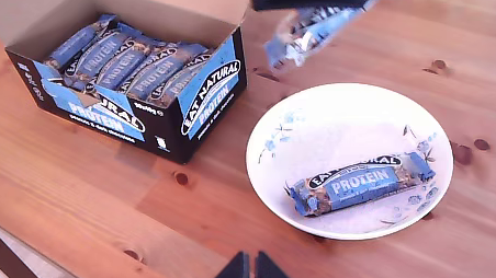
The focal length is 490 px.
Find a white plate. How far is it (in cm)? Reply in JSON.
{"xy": [329, 127], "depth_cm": 53.9}
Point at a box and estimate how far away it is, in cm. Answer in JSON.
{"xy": [40, 10], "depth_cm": 59.3}
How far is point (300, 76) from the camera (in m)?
0.61
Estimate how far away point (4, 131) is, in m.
0.60
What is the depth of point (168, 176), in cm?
53.2
